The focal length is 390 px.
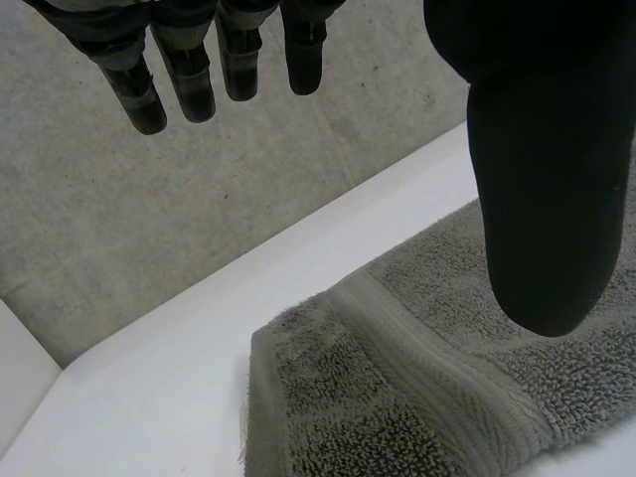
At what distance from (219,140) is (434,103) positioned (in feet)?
1.348

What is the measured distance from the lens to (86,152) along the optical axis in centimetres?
58.2

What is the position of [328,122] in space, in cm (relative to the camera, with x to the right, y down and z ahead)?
(1.7, -21.0, 68.6)

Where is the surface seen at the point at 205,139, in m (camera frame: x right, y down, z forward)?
(-0.184, -0.165, 0.629)

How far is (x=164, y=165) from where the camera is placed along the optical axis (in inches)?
24.27

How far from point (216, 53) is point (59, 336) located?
0.510 meters

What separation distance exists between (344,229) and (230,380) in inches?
10.88

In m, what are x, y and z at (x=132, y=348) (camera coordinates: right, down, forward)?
(-0.246, 0.141, 0.513)

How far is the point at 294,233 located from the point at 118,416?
14.36 inches

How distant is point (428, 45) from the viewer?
721 mm

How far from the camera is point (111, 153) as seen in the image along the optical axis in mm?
592

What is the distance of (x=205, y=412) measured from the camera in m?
0.285

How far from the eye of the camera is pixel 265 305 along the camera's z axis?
1.381ft

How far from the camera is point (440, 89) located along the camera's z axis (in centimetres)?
74.2

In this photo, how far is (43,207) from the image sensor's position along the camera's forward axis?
0.576 metres

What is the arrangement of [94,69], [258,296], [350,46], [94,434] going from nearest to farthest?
1. [94,434]
2. [258,296]
3. [94,69]
4. [350,46]

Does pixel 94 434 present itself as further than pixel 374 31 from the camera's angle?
No

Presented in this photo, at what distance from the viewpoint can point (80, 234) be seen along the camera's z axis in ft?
1.956

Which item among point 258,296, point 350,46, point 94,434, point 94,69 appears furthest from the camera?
point 350,46

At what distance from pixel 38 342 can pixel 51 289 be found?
3.38 inches

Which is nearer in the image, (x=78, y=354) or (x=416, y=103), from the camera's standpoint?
(x=78, y=354)

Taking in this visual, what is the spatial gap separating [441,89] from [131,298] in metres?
0.671

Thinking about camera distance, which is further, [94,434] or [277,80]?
[277,80]
